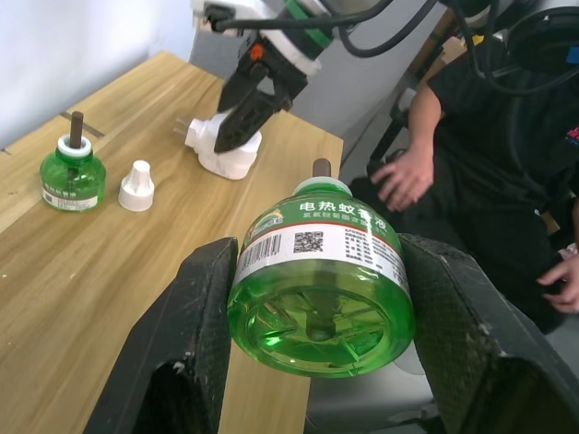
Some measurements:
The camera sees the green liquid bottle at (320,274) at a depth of 7 centimeters.
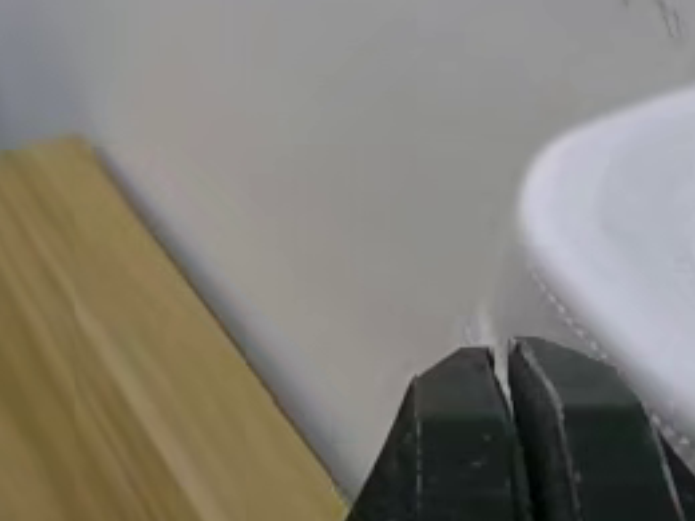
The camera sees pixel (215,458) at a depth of 42 centimeters.
